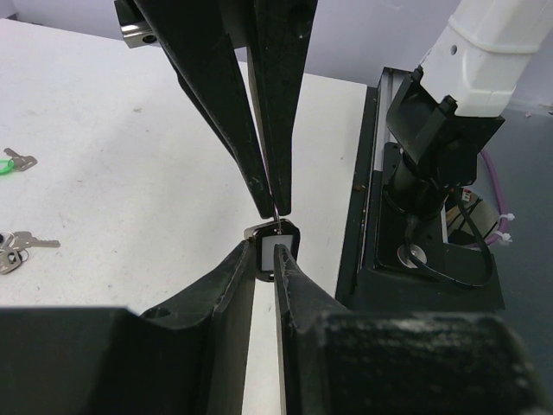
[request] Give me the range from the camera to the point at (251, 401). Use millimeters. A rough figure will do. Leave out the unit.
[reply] 262
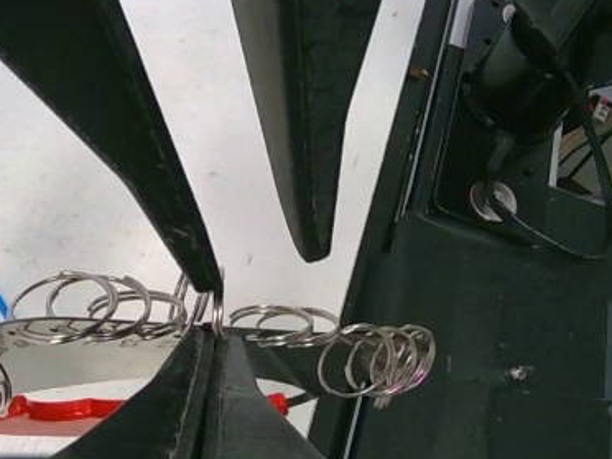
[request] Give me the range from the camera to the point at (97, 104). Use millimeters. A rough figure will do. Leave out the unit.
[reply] 90
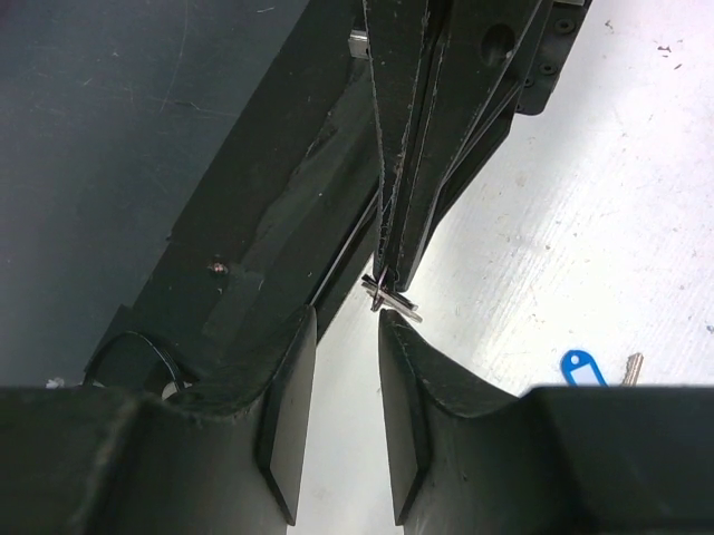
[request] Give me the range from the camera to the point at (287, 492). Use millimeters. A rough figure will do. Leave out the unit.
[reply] 83
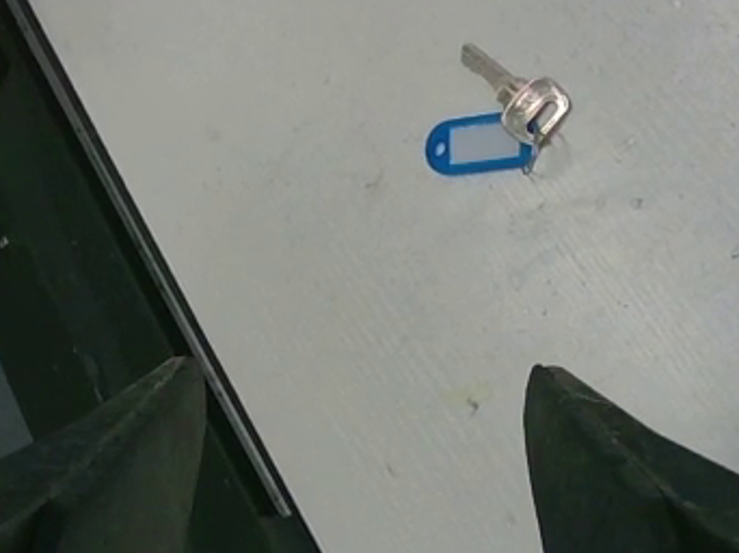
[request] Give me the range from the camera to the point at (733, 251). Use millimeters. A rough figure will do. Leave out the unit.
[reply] 279
